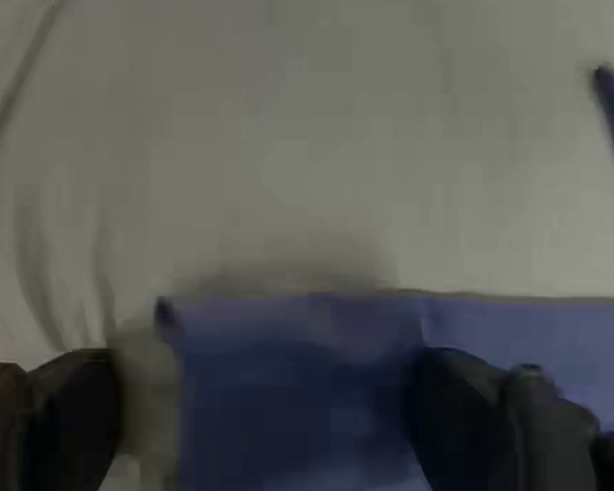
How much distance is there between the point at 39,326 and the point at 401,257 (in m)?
0.09

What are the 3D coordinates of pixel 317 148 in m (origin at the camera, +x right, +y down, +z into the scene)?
(0.003, -0.026, 0.106)

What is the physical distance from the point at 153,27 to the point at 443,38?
4.00 inches

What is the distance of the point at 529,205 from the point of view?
0.374 ft

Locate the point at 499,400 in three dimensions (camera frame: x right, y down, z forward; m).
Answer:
(0.042, 0.034, 0.077)

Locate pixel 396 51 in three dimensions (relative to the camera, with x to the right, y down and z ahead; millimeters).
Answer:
(31, -63, 120)

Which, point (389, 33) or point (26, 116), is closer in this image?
point (26, 116)

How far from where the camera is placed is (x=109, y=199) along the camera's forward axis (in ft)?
0.30

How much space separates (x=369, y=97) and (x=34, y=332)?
112mm

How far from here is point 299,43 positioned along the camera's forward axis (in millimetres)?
114

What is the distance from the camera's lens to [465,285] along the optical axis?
0.342 feet

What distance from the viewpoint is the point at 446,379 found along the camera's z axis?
0.09 metres

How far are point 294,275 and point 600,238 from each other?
0.11 m

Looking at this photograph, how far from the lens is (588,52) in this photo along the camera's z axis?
0.471ft

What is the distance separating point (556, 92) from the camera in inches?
5.14

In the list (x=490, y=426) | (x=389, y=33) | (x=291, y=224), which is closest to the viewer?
(x=490, y=426)

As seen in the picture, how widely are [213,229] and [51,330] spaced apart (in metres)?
0.05

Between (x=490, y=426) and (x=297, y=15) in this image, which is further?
(x=297, y=15)

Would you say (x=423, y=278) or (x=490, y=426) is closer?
(x=490, y=426)

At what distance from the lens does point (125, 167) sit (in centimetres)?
9.5

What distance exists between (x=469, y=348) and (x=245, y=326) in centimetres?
6.2

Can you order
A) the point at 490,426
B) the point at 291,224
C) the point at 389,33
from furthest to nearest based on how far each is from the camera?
the point at 389,33
the point at 291,224
the point at 490,426

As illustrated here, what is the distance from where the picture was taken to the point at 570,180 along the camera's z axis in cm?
12.0
